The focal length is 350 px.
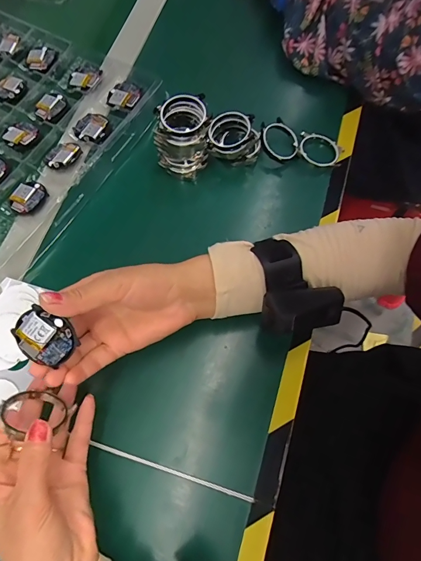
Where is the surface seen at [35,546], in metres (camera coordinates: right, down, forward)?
(-0.107, 0.163, 0.217)

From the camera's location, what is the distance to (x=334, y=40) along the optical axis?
0.425 metres

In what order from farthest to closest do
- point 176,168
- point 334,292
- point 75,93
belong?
point 75,93 → point 176,168 → point 334,292

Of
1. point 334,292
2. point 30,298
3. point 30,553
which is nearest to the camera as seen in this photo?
point 30,553

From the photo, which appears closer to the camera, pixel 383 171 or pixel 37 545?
pixel 37 545

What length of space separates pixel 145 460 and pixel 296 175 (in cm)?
33.6

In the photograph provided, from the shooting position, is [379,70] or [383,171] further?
[383,171]

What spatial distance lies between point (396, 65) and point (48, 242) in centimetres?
42.9

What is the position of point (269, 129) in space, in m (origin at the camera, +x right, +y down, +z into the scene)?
(0.067, -0.173, 0.405)

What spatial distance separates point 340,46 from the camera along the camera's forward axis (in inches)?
16.75

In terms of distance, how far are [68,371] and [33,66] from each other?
0.428 m

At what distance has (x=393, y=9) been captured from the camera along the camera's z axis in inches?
15.53

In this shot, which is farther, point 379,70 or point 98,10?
point 98,10

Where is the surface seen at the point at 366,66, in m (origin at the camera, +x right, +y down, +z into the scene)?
(0.183, -0.250, 0.415)

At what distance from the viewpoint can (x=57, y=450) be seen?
279 mm

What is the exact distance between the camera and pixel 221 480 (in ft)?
1.003

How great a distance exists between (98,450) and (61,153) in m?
0.321

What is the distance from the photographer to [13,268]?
367 mm

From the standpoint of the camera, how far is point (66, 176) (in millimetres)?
403

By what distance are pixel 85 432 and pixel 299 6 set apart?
0.529 metres

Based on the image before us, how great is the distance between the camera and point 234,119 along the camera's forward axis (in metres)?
0.388

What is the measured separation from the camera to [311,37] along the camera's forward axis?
44.2cm

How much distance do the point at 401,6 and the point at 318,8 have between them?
0.304 feet
